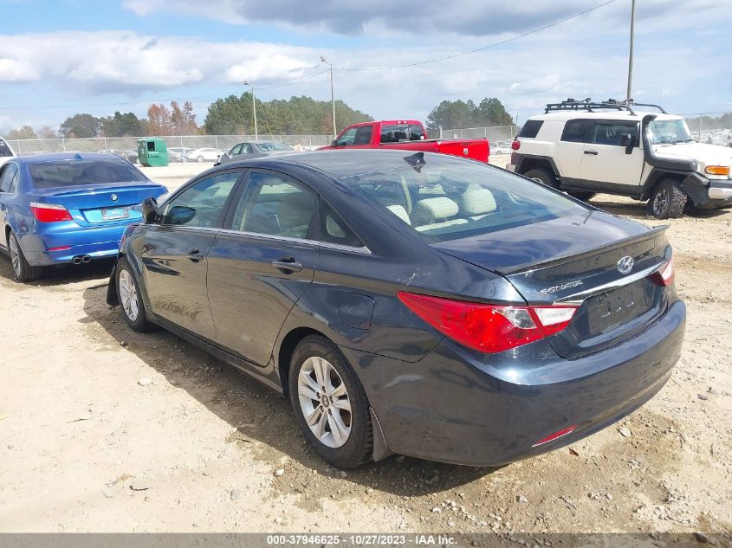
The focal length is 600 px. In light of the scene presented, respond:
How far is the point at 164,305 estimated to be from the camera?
477 centimetres

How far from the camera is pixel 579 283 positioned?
2613 millimetres

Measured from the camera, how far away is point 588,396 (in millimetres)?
2584

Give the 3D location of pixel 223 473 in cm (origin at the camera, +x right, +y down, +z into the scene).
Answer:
(-77, 108, 326)

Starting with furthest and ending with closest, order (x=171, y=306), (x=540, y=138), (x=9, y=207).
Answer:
(x=540, y=138)
(x=9, y=207)
(x=171, y=306)

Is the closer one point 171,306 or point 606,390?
point 606,390

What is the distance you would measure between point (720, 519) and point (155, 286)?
404cm

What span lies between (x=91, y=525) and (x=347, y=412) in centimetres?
133

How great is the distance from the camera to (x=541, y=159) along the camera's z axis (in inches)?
500

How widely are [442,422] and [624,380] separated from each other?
33.8 inches

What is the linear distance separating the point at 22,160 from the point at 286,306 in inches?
253

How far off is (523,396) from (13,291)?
22.8 feet

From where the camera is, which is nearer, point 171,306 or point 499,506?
point 499,506

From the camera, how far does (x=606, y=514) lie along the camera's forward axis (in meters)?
2.76

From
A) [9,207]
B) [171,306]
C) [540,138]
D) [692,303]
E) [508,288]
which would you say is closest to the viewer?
[508,288]

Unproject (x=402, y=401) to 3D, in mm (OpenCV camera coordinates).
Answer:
(163, 570, 2699)

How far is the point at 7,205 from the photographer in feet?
25.5

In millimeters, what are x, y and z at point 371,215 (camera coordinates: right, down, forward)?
(26, -293, 3045)

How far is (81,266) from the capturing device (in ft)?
28.4

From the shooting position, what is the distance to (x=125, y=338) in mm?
5438

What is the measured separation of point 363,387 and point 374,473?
590 mm

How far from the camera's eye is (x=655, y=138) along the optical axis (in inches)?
438

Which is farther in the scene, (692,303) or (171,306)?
(692,303)
